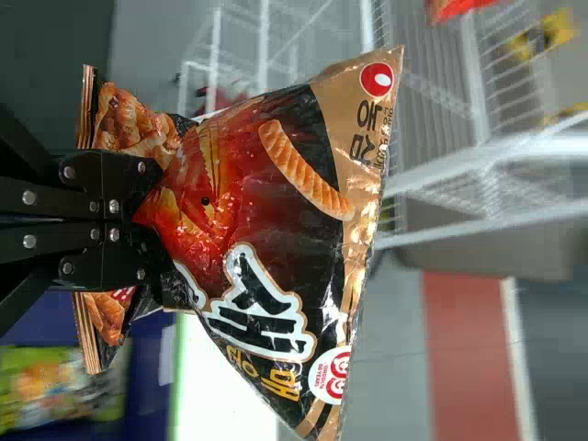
Along the viewing direction, how far away is point (225, 204)? [centimeters]
12.8cm

Estimate how far from the lens the snack bag at (265, 207) is. [centimeters]
12.7cm

If I'm looking through this camera, how far away is point (116, 141)? [centimeters]
17.9cm

distance from camera to point (122, 214)? [centimeters]
14.0cm

